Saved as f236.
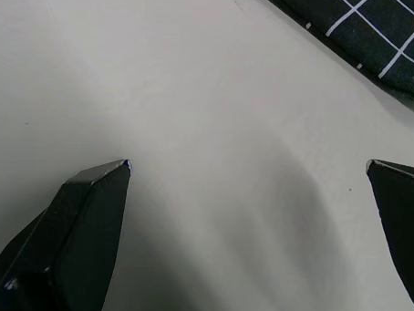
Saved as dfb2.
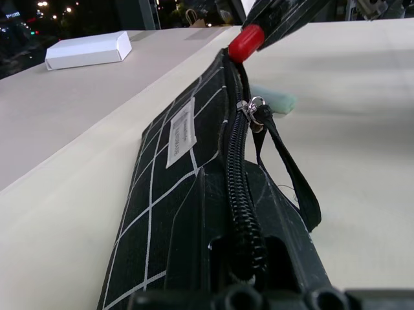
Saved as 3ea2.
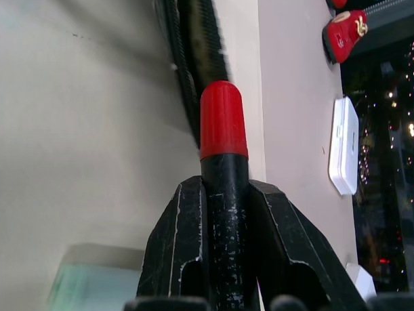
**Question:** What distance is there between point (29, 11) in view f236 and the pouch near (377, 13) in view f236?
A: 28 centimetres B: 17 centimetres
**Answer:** B

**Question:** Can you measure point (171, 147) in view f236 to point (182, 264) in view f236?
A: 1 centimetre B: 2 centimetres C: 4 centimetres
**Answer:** C

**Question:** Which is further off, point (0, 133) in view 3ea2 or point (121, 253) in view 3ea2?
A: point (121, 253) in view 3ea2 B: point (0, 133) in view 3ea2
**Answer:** A

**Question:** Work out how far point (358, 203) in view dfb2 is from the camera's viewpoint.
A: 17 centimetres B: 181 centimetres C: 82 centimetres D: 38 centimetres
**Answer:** A

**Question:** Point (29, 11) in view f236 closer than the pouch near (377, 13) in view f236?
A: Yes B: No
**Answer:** A

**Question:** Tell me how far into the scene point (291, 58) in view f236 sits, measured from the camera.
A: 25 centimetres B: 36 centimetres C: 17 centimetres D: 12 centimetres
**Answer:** C

